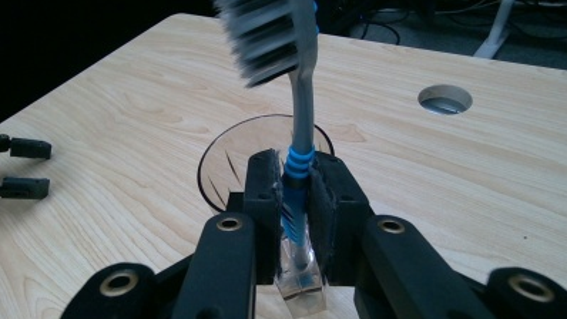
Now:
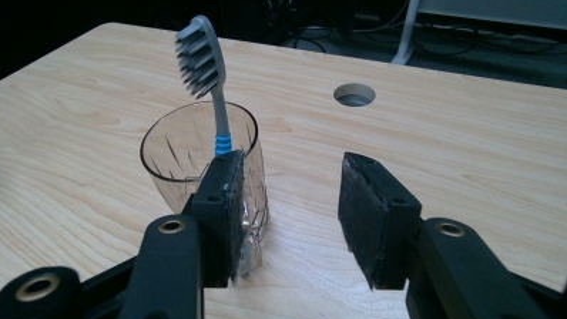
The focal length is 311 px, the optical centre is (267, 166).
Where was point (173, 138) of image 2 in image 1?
[233, 155]
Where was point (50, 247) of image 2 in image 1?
[110, 249]
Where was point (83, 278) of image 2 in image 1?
hidden
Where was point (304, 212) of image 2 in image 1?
hidden
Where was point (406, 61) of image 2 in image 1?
[498, 48]
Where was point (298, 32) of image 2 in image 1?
[370, 15]
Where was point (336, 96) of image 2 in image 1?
[421, 99]
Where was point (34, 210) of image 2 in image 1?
[99, 208]
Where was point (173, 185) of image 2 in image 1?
hidden
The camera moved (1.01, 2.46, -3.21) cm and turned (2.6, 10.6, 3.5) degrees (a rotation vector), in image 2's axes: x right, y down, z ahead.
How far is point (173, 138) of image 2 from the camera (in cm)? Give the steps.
Same point in image 1: (233, 155)
Lens distortion: small
Corrected for the turn = (233, 155) rotated by (-2.6, -10.6, -3.5) degrees = (173, 173)
Shift in y = 173 − 138 = 35 px
Pixels from centre = 173 − 166 = 7 px
Depth = (focal length × move down − pixels from centre × move ahead) / shift = (311 × 2.46 − 7 × (-3.21)) / 35 = (765.06 − (-22.47)) / 35 = 787.53 / 35 = 22.5 cm
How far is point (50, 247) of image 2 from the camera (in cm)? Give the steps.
Same point in image 1: (110, 249)
Lens distortion: small
Corrected for the turn = (110, 249) rotated by (-2.6, -10.6, -3.5) degrees = (33, 288)
Shift in y = 288 − 247 = 41 px
Pixels from centre = 288 − 166 = 122 px
Depth = (focal length × move down − pixels from centre × move ahead) / shift = (311 × 2.46 − 122 × (-3.21)) / 41 = (765.06 − (-391.62)) / 41 = 1156.68 / 41 = 28.2 cm
